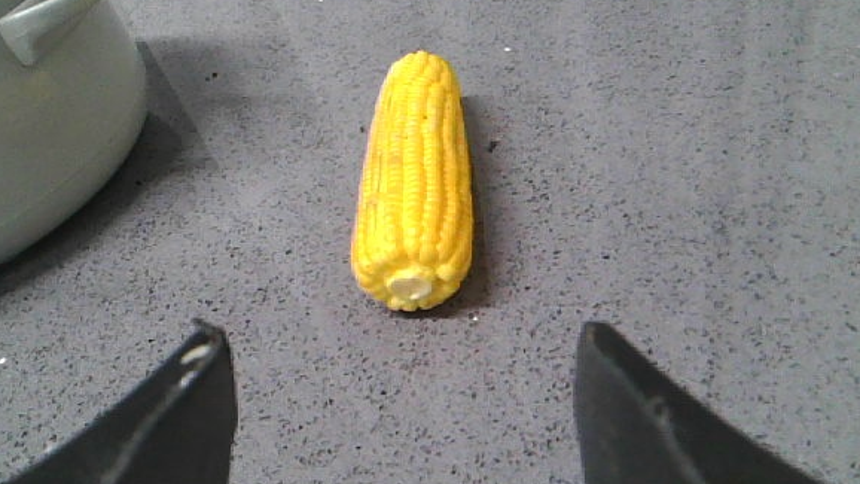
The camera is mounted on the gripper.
Query: So how far away from us is the corn near x=414, y=182 in this picture?
Result: 30 centimetres
Query: Teleop here, how wide is the corn near x=414, y=182 so I can set the jaws?
Result: 5 centimetres
